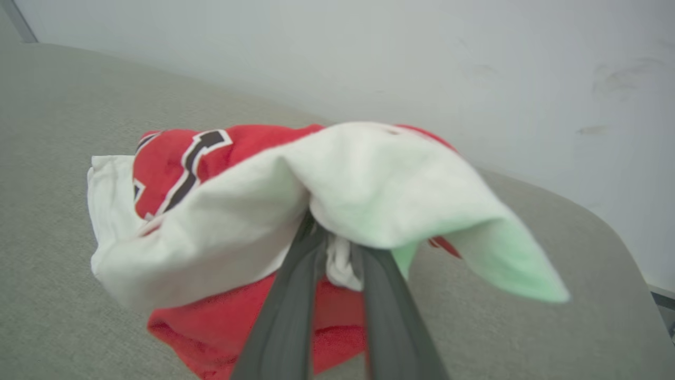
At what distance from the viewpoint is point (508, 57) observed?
395 millimetres

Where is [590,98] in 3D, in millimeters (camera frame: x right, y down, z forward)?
(403, -142, 390)

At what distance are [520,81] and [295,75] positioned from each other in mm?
410

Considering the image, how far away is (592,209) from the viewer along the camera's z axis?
0.505 meters

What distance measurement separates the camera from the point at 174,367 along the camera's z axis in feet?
0.505

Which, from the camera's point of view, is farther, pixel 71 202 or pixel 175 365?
pixel 71 202

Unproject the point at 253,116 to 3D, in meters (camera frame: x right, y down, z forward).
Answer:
(-0.113, -0.096, 0.347)

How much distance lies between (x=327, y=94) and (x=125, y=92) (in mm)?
343

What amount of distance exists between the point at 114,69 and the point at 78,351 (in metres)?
0.435

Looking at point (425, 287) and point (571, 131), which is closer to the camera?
point (425, 287)

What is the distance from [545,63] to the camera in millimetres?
383

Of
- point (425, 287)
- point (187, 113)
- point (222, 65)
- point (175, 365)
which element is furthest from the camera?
point (222, 65)

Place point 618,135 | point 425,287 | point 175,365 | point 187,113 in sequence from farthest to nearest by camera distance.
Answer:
point 618,135 > point 187,113 > point 425,287 > point 175,365

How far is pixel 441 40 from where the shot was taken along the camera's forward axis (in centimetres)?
41.2

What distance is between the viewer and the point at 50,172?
235 millimetres

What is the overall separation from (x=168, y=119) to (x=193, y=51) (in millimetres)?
369

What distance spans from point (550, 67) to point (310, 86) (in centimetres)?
41.8

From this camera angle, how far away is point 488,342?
0.189m

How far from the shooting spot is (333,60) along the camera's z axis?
49.0 cm

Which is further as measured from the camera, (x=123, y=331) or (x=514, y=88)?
(x=514, y=88)

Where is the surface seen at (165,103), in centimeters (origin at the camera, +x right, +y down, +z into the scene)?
(-23.2, -11.4, 34.2)

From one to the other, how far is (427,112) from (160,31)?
62.4 cm

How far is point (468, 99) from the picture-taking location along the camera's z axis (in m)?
0.456
